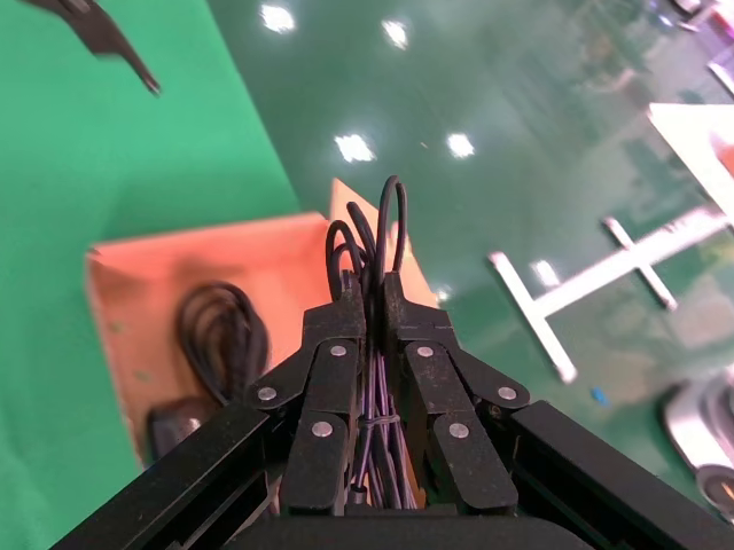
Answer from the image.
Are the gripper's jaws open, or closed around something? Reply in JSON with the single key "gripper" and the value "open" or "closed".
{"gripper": "closed"}
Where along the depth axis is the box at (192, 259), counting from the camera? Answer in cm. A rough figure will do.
Depth: 35 cm.
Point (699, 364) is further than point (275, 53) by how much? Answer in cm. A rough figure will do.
Around 57 cm, I think.
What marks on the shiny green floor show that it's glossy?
Bright white light reflections
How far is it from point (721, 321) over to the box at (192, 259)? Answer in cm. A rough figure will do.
approx 316 cm
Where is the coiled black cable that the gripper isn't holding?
It is inside the open orange box on the left.
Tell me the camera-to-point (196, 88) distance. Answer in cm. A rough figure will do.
47 cm, roughly.
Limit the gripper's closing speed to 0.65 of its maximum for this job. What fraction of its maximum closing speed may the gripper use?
0.65 of its maximum
